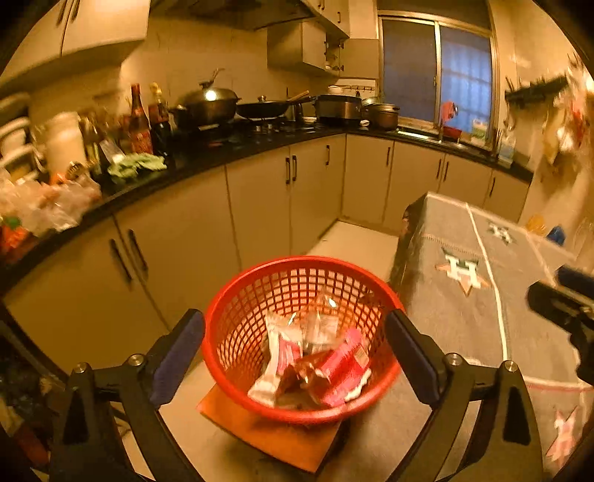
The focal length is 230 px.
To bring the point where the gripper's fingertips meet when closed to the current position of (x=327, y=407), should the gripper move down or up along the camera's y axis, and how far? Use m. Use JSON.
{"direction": "down", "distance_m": 0.100}

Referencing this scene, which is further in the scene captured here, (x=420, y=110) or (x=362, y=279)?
(x=420, y=110)

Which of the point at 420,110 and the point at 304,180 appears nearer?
the point at 304,180

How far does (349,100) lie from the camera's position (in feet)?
4.403

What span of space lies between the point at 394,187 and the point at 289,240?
0.887 m

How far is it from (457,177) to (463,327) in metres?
1.460

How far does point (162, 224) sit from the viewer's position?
550 mm

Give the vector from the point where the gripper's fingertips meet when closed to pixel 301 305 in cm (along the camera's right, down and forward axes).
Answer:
(0.9, 4.9, 18.8)

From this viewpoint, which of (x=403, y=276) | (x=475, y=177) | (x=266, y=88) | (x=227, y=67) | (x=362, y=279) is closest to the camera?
(x=362, y=279)

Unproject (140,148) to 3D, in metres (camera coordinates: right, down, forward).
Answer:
(-0.492, -0.311, 0.552)

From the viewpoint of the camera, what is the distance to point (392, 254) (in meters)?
1.499

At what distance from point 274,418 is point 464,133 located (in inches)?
91.54

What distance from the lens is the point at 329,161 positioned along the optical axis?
4.512 feet

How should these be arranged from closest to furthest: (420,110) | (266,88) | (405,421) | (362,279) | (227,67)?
(405,421)
(362,279)
(227,67)
(266,88)
(420,110)

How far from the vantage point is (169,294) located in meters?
0.629

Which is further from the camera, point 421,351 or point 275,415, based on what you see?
point 275,415

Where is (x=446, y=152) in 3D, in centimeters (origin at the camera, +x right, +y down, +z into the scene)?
(99.7, -62.2, 116.8)

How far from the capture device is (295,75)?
1.565m

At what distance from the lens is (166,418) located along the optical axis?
24.05 inches

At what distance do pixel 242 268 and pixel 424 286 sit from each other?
788mm

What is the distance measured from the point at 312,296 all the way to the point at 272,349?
10.4 cm

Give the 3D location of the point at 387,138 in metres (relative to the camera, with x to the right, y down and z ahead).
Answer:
(0.633, -0.743, 1.351)

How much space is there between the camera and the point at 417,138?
4.221ft

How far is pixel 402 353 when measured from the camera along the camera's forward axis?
84 millimetres

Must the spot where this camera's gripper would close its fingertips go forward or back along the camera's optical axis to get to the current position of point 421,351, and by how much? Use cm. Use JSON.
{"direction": "back", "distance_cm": 6.0}

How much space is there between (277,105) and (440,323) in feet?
3.947

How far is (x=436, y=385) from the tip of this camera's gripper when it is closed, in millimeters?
90
